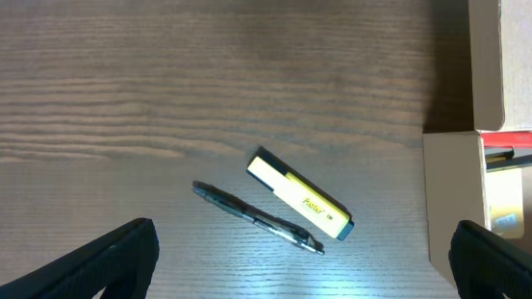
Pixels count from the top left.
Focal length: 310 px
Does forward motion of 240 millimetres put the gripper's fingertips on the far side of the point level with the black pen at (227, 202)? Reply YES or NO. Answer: YES
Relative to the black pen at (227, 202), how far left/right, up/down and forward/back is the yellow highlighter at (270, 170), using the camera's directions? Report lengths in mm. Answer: right: 42 millimetres, up: 31 millimetres and back: 4 millimetres
